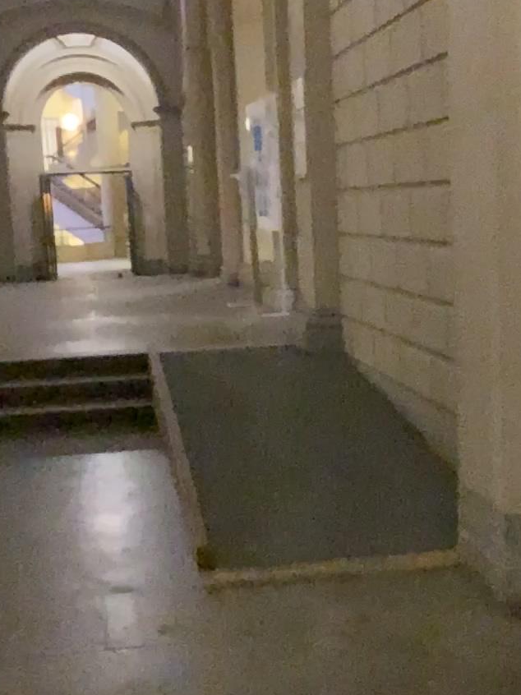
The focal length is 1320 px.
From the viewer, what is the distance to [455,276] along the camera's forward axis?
14.6 feet

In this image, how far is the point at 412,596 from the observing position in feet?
14.8

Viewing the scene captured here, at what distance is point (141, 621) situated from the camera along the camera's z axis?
171 inches

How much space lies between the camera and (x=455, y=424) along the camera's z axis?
464cm

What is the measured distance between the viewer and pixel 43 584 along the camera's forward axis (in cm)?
480
